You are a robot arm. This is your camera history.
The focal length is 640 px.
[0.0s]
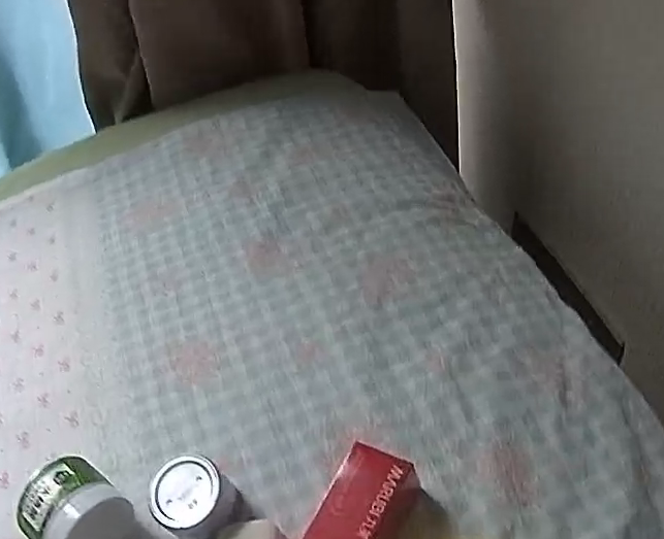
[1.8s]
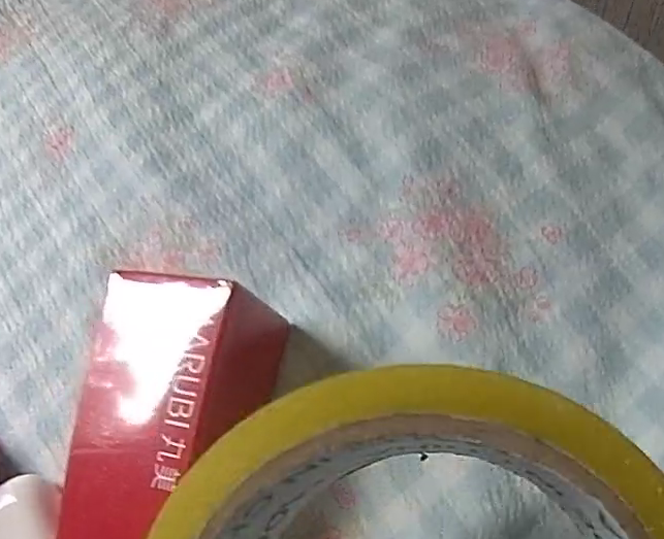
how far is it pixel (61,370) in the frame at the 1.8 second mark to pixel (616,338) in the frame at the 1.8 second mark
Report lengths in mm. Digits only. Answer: 184
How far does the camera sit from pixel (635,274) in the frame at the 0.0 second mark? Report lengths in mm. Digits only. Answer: 606
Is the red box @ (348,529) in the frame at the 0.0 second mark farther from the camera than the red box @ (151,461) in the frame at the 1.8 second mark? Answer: Yes
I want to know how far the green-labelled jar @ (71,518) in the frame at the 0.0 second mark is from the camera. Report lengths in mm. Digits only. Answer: 345
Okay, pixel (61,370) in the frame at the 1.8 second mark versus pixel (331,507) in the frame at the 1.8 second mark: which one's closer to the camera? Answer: pixel (331,507) in the frame at the 1.8 second mark
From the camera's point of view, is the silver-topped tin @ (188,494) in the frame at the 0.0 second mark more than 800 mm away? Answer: No
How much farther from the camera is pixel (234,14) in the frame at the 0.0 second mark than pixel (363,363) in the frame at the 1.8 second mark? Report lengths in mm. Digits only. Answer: 590
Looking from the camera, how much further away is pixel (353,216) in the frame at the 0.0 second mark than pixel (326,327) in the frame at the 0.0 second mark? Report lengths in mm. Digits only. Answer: 95
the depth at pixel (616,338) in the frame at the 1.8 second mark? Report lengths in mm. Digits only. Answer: 175
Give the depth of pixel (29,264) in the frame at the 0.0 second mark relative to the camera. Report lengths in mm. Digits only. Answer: 615
